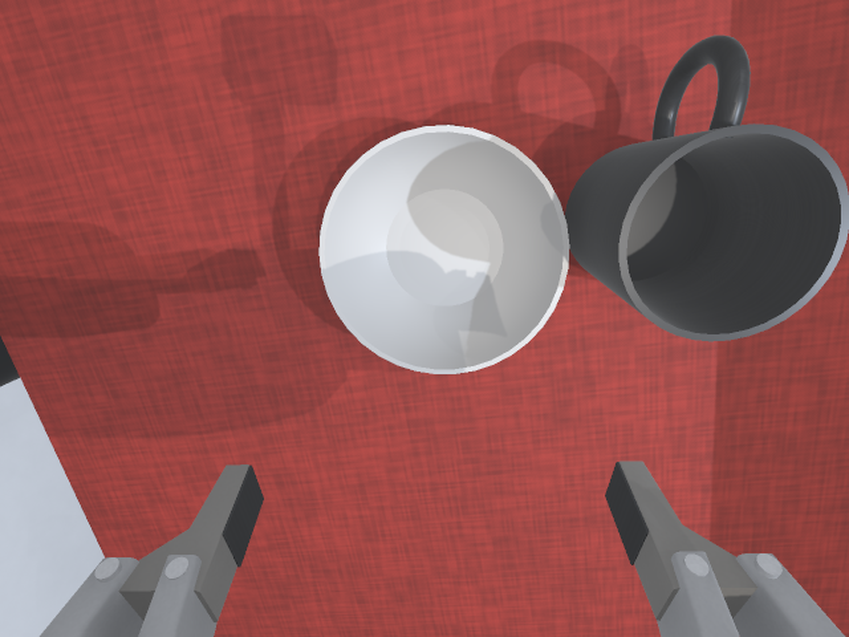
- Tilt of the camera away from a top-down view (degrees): 19
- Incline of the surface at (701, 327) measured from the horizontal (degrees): 90
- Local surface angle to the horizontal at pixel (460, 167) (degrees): 45
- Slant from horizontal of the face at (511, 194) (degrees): 48
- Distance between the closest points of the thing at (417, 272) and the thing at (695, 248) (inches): 0.2
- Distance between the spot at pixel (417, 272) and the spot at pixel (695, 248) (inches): 6.3
